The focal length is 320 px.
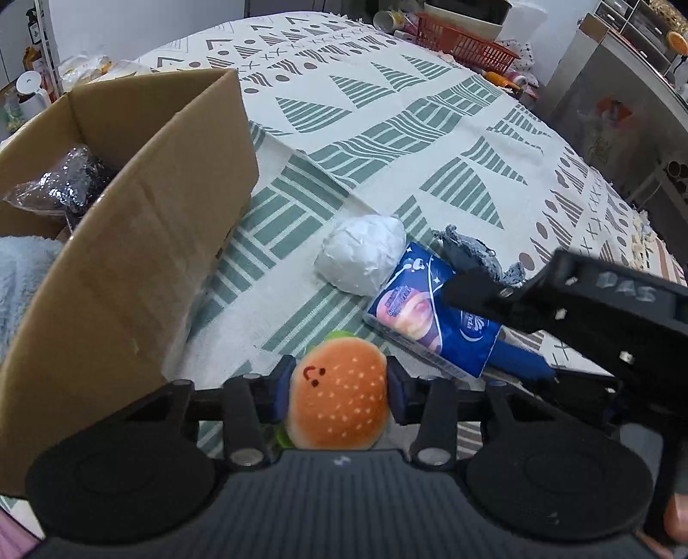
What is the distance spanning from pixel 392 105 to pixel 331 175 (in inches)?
6.37

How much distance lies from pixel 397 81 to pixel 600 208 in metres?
0.311

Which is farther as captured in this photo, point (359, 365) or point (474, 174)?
point (474, 174)

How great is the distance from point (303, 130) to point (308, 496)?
276mm

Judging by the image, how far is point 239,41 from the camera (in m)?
0.344

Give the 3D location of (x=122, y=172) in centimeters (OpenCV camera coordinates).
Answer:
(-6.8, -3.6, 7.8)

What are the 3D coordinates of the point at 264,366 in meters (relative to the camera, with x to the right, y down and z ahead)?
(-0.039, 0.041, 0.157)

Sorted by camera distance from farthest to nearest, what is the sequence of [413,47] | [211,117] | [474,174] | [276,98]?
[413,47]
[276,98]
[474,174]
[211,117]

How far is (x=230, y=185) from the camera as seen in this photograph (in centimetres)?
15.0

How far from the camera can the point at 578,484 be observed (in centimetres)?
4.1

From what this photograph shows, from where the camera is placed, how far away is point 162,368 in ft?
0.391

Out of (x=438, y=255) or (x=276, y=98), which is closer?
(x=438, y=255)

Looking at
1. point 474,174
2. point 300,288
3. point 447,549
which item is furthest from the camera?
point 474,174

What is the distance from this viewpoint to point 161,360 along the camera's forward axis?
0.386ft

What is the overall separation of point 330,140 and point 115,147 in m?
0.173

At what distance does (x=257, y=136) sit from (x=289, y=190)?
0.058 m

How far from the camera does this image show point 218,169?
0.441ft

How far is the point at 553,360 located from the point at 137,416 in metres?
0.241

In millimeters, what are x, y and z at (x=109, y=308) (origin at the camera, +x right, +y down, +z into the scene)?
(-72, 7, 81)

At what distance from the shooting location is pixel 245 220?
19.9 centimetres

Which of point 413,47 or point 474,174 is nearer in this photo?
point 474,174

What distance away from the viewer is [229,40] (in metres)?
0.347

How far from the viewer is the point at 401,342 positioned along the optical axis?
0.171m
